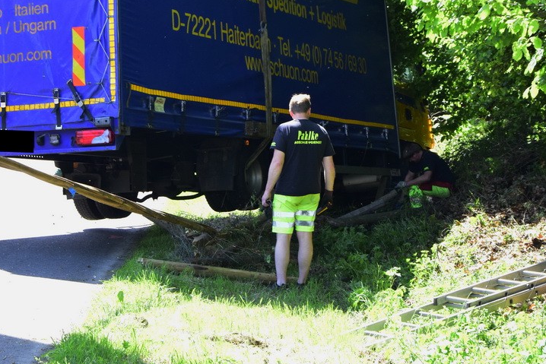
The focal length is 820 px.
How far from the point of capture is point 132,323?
5.70 m

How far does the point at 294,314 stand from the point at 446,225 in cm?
332

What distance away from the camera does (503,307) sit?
19.6 feet

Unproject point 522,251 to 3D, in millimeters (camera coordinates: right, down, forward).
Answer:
(2289, 635, 7693)

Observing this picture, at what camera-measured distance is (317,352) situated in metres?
5.20

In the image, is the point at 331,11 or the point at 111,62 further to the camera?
the point at 331,11

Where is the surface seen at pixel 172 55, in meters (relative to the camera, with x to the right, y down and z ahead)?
(-1.06, -1.32, 8.56)

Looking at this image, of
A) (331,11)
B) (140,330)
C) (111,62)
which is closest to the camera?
(140,330)

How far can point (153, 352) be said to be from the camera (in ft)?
16.2

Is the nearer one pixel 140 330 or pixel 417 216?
pixel 140 330

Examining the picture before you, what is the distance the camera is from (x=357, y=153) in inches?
494

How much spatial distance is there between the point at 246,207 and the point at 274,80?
65.8 inches

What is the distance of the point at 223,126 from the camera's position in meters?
9.40

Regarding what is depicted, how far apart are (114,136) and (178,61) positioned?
1190mm

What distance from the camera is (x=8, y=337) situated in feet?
18.0

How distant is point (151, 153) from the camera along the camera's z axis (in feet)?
31.8

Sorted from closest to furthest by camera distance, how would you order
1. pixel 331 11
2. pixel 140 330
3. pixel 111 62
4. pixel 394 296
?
pixel 140 330 < pixel 394 296 < pixel 111 62 < pixel 331 11

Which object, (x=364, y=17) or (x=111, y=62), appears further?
(x=364, y=17)

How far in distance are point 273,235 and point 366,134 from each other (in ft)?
12.1

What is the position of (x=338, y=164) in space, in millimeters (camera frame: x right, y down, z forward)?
(950, -254, 11949)

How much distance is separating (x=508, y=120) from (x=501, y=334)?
6.33m

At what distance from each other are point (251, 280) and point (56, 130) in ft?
8.08

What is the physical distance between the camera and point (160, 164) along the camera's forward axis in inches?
395
